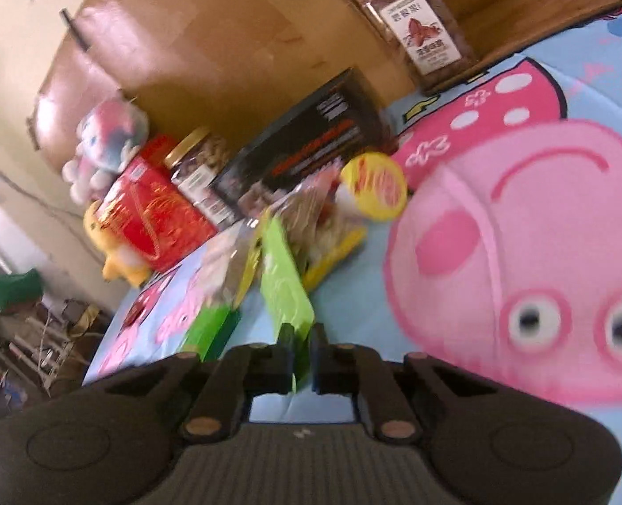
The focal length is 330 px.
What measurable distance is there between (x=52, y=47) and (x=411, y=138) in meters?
0.749

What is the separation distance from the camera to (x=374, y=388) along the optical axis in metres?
0.072

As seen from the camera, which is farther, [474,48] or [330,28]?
[330,28]

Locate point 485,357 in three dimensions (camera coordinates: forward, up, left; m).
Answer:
(0.115, -0.042, -0.071)

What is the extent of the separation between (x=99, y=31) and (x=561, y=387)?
0.757 metres

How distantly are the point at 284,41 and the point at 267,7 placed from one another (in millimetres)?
64

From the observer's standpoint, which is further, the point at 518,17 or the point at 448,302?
the point at 518,17

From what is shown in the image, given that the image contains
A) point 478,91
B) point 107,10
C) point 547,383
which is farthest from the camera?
point 107,10

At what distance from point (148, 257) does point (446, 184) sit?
57.8cm

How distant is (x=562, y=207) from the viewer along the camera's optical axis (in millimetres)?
127

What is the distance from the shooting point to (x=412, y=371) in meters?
0.080

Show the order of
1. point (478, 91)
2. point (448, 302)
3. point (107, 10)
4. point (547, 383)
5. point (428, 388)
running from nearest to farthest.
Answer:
1. point (428, 388)
2. point (547, 383)
3. point (448, 302)
4. point (478, 91)
5. point (107, 10)

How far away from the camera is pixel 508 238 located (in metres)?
0.142

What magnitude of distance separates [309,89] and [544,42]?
36.3 centimetres

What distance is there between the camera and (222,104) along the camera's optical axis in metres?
0.522

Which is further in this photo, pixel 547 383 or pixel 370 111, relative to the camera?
pixel 370 111

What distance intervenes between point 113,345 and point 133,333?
0.111 m

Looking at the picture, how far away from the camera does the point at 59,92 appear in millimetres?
511

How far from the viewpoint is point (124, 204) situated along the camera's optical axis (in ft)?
1.716

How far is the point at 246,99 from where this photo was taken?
51.0 centimetres

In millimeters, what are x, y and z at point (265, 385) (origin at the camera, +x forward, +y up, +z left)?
(89, -38, 13)

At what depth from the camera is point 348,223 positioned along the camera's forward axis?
223 mm

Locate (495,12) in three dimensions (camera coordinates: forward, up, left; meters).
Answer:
(0.319, 0.341, -0.266)
